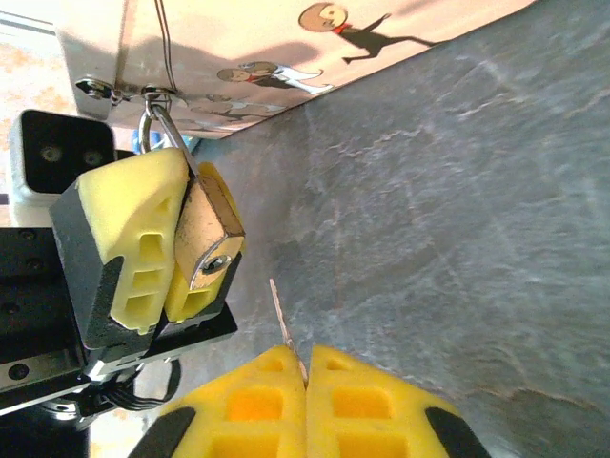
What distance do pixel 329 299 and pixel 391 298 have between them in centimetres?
3.5

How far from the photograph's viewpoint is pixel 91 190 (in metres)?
0.122

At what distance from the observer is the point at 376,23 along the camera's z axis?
86 millimetres

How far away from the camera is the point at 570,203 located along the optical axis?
6.9 centimetres

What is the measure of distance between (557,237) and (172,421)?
7.7 centimetres

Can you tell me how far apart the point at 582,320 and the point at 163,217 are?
11.2 cm

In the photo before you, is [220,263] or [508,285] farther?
[220,263]

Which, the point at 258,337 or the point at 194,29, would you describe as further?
the point at 258,337

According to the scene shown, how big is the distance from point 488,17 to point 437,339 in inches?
3.03

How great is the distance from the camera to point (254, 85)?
13.2cm

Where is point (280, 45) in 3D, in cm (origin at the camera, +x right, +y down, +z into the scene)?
(-0.8, -4.8, 9.9)

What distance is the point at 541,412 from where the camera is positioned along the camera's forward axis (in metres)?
0.073

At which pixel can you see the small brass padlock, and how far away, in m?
(208,239), 0.116 m

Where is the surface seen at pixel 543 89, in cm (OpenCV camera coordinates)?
(4.7, -2.7, 7.3)

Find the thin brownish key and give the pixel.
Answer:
(283,320)

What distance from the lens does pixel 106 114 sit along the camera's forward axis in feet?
0.551

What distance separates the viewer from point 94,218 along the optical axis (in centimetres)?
11.8

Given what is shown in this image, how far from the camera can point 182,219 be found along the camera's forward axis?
123 millimetres

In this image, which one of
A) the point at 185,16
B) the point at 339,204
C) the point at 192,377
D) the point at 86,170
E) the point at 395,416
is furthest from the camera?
the point at 192,377
